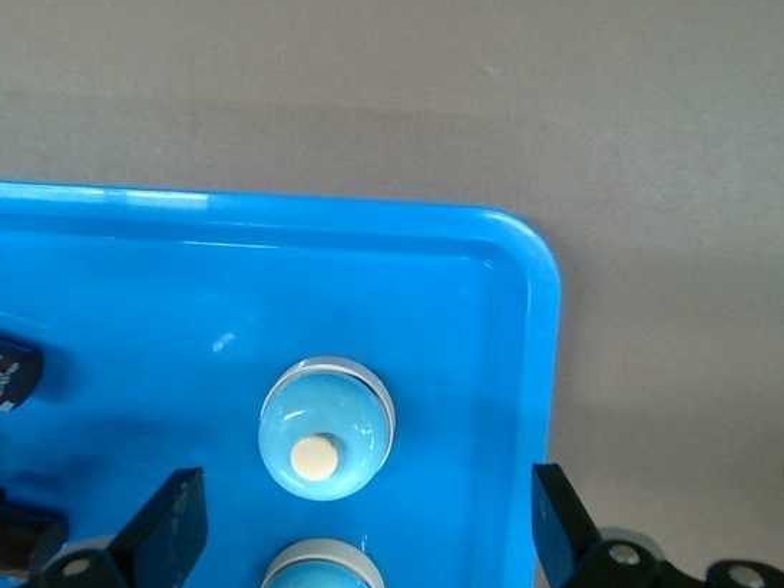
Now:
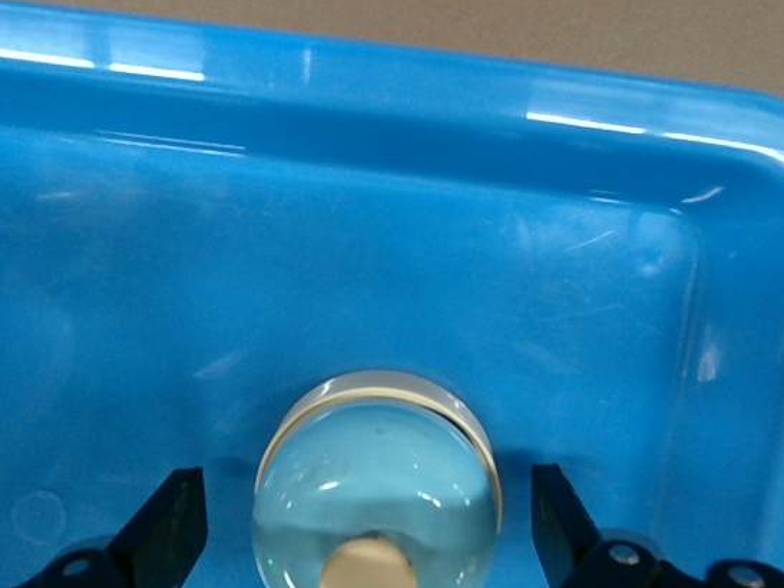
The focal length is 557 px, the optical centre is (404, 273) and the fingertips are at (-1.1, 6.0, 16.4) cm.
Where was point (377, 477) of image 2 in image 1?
[321, 409]
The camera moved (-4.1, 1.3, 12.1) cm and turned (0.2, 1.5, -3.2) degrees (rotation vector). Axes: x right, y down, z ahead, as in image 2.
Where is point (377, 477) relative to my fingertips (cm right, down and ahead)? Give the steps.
Match in image 1: (321, 409)
Lens distortion: small
With the camera's turn undone = (321, 409) rotated by (-0.2, -1.5, 3.2) degrees = (298, 406)
Parallax in x = 298 - 377 = -79 px
Pixels from centre = 298 - 404 = -106 px
Depth = (focal length * move right - pixels from centre * move ahead) / parallax = (557 * (-4.1) - (-106) * 12.1) / (-79) = (-2283.7 - (-1282.6)) / (-79) = -1001.1 / (-79) = 12.7 cm
Right of the camera = (x - centre x) * depth / focal length = (377 - 404) * 12.7 / 557 = -0.6 cm
Down from the camera = (y - centre y) * depth / focal length = (477 - 273) * 12.7 / 557 = 4.7 cm
Offset = (right, down, depth) - fingertips = (-0.6, 4.7, 12.7) - (-1.1, 6.0, 16.4) = (0.5, -1.3, -3.7) cm
Would the fingertips close on that exact spot? maybe
